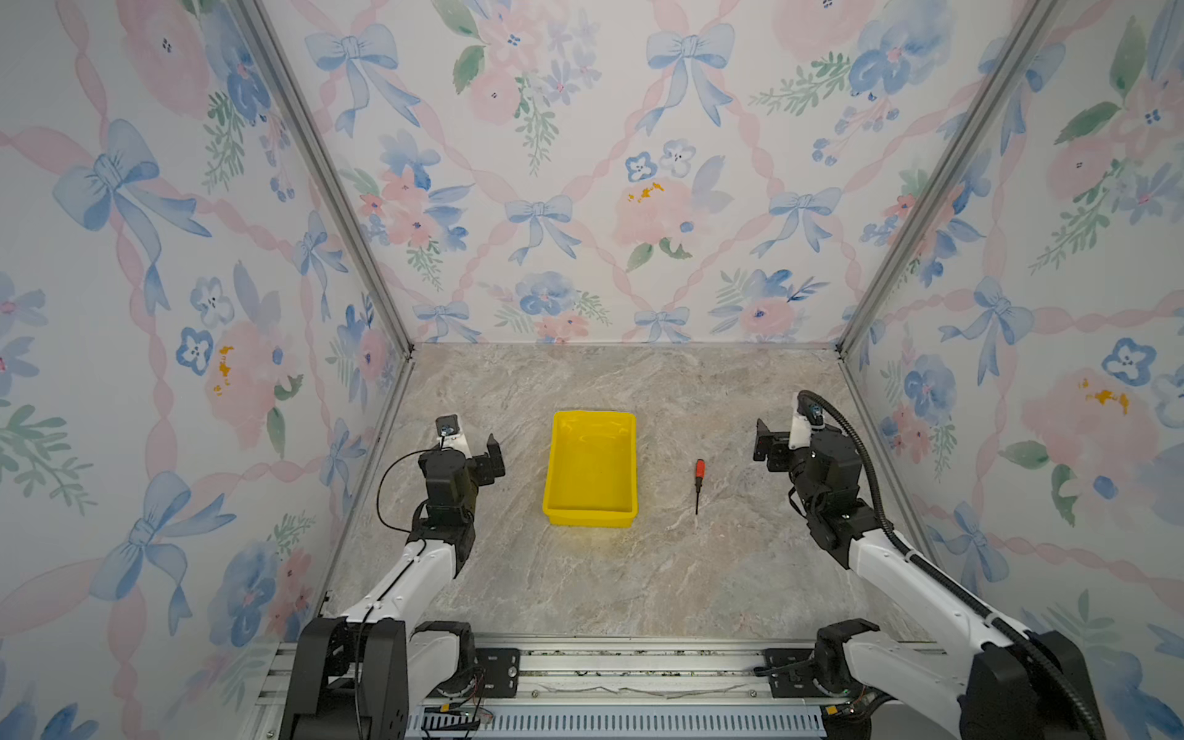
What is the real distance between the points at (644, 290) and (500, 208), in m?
0.383
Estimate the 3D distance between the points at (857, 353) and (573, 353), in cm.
75.3
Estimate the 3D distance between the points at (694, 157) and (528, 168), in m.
0.324
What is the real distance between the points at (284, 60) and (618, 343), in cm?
85.4
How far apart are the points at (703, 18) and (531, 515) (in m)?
0.917
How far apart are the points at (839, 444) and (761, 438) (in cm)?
14.8
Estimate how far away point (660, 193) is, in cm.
94.4
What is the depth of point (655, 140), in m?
0.866
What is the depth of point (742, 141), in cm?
86.9
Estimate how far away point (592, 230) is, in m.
1.016
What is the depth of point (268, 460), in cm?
74.2
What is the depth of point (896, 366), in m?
1.060
